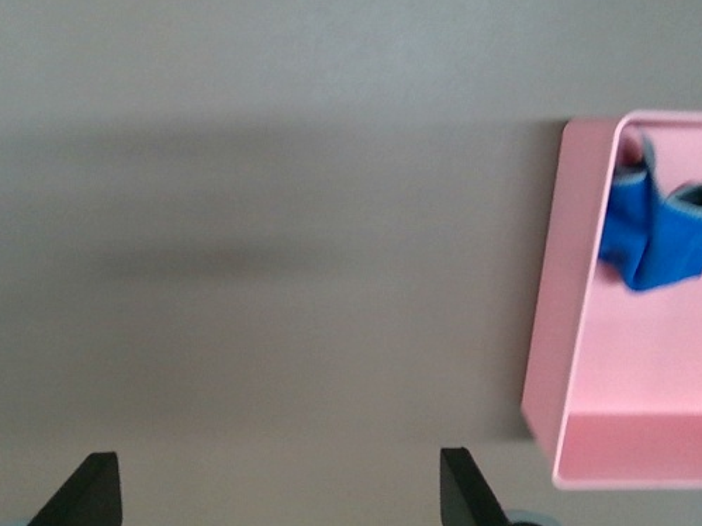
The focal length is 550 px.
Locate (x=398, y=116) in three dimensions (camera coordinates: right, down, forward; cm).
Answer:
(4.1, -12.9, 47.9)

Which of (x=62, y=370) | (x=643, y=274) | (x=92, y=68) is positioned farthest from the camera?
(x=62, y=370)

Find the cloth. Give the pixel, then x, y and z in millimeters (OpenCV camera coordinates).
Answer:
(661, 236), at (257, -22, 464)

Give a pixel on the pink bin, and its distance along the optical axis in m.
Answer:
(653, 398), 0.591 m

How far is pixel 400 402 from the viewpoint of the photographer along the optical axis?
22.43 inches

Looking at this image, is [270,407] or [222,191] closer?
[222,191]

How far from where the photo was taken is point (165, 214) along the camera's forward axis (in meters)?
0.489

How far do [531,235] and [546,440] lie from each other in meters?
0.190

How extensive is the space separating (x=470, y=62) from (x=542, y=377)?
0.296 m

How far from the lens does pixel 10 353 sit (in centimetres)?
51.8

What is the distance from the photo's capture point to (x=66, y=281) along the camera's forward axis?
50.0 cm

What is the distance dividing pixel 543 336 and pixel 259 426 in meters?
0.298

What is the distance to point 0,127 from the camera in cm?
45.3

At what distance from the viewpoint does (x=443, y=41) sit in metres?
0.462

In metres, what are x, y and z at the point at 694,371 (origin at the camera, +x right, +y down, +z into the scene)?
(0.356, 0.113, 0.584)

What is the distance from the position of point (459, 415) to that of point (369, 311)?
0.510 ft

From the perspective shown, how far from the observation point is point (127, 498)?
581 millimetres

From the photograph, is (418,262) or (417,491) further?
(417,491)

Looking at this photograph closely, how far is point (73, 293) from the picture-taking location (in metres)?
0.504
